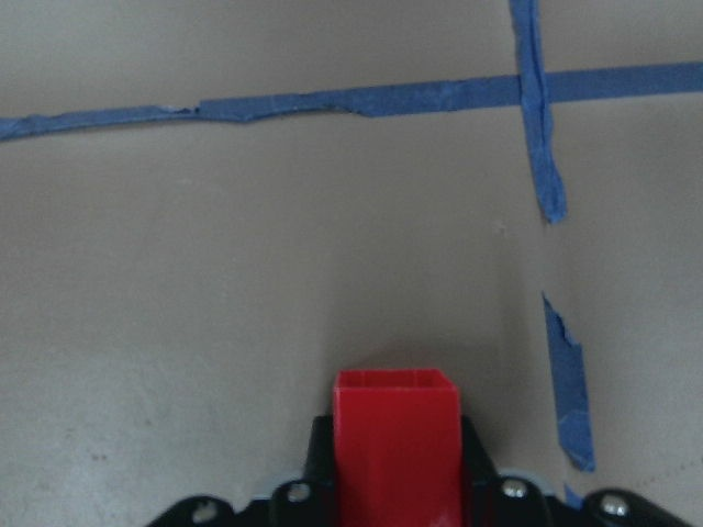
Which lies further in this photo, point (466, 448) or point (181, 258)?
point (181, 258)

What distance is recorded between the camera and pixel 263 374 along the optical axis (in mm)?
157

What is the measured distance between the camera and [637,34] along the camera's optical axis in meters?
0.163

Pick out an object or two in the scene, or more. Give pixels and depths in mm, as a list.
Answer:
- small red block [395, 439]: 126 mm

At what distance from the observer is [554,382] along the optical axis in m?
0.157

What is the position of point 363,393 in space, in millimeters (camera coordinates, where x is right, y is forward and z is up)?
(2, 127, -32)

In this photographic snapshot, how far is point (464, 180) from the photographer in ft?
0.527

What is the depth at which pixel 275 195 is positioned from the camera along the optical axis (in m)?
0.160

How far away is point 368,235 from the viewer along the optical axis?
0.160 metres

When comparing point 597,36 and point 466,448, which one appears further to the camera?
point 597,36

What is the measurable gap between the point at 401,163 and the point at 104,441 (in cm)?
12.6

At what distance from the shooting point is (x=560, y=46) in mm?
163

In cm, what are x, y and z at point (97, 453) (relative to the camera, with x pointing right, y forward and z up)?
(-7.9, 15.6, -5.9)

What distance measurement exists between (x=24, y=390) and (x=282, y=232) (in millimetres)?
94

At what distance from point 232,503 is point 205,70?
0.444 ft

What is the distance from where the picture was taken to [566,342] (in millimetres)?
158

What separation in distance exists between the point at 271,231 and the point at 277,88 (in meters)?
0.046
